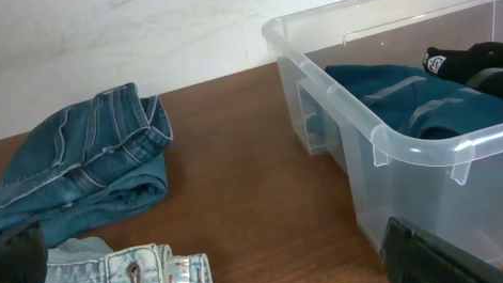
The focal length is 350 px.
Query: How far back from the lens is the teal garment seen at <430, 108>? (in centimeters) A rough figure will do. Leave out the unit.
Result: 27
Query: In this picture, how far from the camera is the container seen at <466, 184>? (in centimeters) A rough figure will do. Leave out the unit.
Result: 18
Query: State the lateral offset of the container with respect to the gripper tips. (in centimeters) A rough figure will do. Leave out the unit. Use signs: + is right.
Result: +13
